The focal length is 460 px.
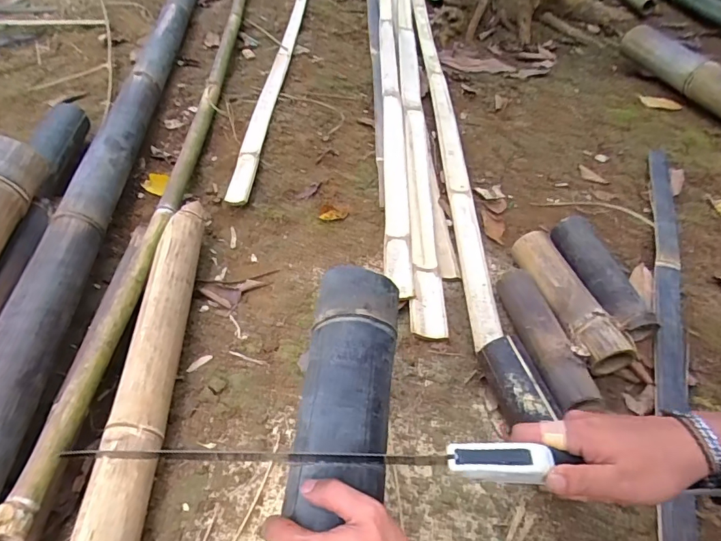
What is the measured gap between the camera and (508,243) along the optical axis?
847mm

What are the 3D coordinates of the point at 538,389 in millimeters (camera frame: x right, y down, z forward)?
(223, 149, 576)

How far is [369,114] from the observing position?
1200 millimetres

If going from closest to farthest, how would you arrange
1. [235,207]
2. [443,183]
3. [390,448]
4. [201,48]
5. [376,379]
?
[376,379]
[390,448]
[235,207]
[443,183]
[201,48]

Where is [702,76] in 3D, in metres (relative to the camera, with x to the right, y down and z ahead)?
(0.798, -0.452, 1.084)

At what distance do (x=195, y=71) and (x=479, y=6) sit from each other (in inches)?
35.76

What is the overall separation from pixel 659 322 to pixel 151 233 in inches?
31.27

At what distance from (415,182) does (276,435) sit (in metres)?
0.575

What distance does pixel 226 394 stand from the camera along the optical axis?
2.029ft

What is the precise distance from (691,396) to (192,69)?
1415mm

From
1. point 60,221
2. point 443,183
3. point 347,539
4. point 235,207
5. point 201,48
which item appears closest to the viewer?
point 347,539

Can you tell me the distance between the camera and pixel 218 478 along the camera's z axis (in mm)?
554

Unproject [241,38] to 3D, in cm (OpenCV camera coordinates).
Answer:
(-40.3, -78.2, 154.3)

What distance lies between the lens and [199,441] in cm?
58.1

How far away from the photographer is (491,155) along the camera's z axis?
1.060m

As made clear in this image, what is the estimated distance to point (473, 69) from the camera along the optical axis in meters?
1.352

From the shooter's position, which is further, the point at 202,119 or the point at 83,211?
the point at 202,119

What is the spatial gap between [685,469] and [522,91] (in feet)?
3.660

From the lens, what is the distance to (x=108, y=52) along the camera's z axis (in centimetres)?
136.3

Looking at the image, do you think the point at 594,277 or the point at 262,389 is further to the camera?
the point at 594,277

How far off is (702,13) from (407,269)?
57.50 inches

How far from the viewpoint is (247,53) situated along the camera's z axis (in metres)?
1.425

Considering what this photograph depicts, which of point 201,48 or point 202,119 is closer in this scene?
point 202,119
